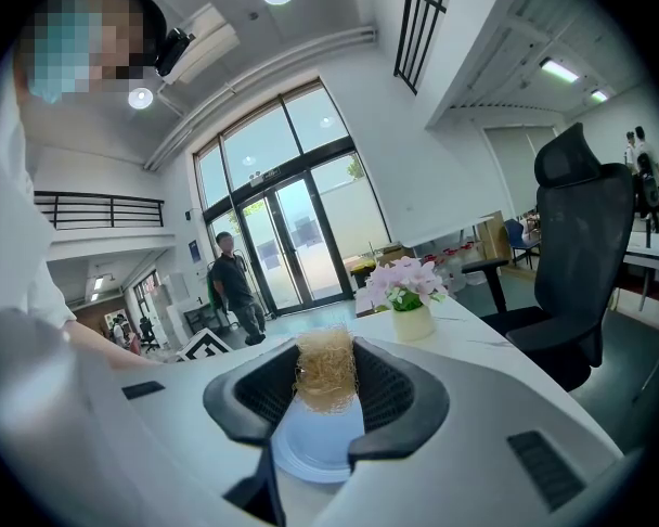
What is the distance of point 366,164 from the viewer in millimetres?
2230

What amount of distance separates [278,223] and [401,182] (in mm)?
2189

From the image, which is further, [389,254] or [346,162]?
[346,162]

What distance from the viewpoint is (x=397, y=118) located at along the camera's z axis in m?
1.972

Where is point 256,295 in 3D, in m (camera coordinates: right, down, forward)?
(-1.456, 0.647, 3.065)

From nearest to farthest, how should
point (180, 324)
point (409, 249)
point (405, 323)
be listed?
1. point (405, 323)
2. point (409, 249)
3. point (180, 324)

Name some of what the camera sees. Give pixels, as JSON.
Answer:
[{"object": "sponge", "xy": [325, 383]}, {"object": "plate", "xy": [312, 449]}]

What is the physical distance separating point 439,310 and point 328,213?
2523 millimetres

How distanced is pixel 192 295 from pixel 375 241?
415.3 cm

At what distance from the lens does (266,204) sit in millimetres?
2829

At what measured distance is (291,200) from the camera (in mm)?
2764

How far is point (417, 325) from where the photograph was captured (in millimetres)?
345

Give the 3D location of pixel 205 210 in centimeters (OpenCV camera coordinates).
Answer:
(-275.5, -115.0, 298.5)

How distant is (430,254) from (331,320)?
163.2 centimetres

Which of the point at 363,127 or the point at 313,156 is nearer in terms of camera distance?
the point at 363,127

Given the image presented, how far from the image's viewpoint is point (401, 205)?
2221 millimetres

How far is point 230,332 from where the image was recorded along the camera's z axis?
117.28 inches

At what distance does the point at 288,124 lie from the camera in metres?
2.514
